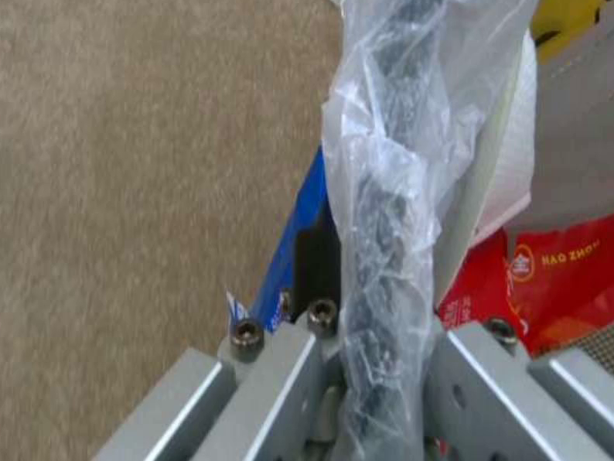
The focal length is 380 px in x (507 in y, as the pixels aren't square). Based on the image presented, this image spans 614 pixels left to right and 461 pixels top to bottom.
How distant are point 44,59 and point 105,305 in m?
0.23

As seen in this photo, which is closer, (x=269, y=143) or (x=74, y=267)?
(x=74, y=267)

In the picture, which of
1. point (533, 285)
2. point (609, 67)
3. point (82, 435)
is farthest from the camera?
point (82, 435)

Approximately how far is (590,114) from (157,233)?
357 mm

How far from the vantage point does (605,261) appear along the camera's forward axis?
0.672 feet

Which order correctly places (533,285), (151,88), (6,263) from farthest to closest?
(151,88) > (6,263) > (533,285)

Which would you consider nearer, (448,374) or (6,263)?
(448,374)

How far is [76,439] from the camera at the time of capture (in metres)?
0.32

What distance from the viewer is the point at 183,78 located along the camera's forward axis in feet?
1.43

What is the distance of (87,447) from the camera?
0.32m

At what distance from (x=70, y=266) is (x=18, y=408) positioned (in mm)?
99

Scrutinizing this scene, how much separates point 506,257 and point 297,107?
0.910 ft

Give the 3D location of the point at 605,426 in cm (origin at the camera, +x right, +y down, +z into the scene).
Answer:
(5.4, 2.7, 6.8)

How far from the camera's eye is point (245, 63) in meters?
0.45

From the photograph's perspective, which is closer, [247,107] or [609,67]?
[609,67]

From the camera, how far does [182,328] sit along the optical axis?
360 millimetres

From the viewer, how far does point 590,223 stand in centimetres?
21.1

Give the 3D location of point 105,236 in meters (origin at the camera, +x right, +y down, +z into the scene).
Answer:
(-0.200, 0.004, 0.375)

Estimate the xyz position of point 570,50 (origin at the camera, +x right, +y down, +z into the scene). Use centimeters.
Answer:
(12.7, -6.5, 17.8)

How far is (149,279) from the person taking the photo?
369 millimetres

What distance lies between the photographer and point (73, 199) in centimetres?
38.1

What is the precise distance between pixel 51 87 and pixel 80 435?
279mm

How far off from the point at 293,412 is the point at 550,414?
0.159 ft
